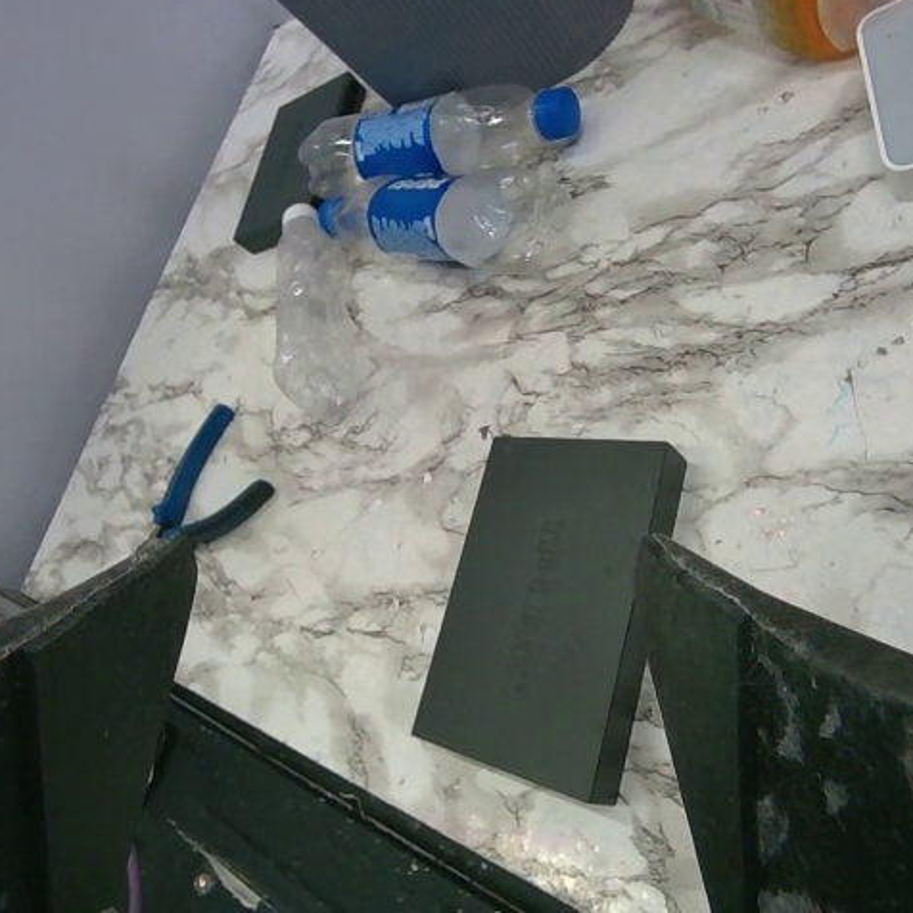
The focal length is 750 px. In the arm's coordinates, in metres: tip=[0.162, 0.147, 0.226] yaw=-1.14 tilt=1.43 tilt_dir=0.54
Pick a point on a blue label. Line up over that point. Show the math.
Blue label: at (401, 204)
Where the gripper would land: (752, 723)
Error right in the picture ≈ -0.131 m
Error up in the picture ≈ 0.325 m
Picture right, in the arm's axes = (cos(yaw), sin(yaw)) = (cos(-1.14), sin(-1.14)) = (0.418, -0.909)
Picture up, in the arm's axes = (-sin(yaw), cos(yaw)) = (0.909, 0.418)
Move = error right × picture right + error up × picture up = -0.131 × (0.418, -0.909) + 0.325 × (0.909, 0.418) = (0.241, 0.255) m
Goal = tip + move = (0.162, 0.147) + (0.241, 0.255) = (0.403, 0.402) m
Distance to move = √(0.241² + 0.255²) = 0.351 m
Lined up already (within 0.02 m)? 0.351 ≥ 0.02, so no
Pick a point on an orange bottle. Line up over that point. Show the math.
Orange bottle: at (810, 25)
Where the gripper would land: (752, 723)
Error right in the picture ≈ 0.109 m
Error up in the picture ≈ 0.312 m
Picture right, in the arm's axes = (cos(yaw), sin(yaw)) = (cos(-1.14), sin(-1.14)) = (0.418, -0.909)
Picture up, in the arm's axes = (-sin(yaw), cos(yaw)) = (0.909, 0.418)
Move = error right × picture right + error up × picture up = 0.109 × (0.418, -0.909) + 0.312 × (0.909, 0.418) = (0.329, 0.031) m
Goal = tip + move = (0.162, 0.147) + (0.329, 0.031) = (0.491, 0.178) m
Distance to move = √(0.329² + 0.031²) = 0.330 m
Lined up already (within 0.02 m)? 0.330 ≥ 0.02, so no
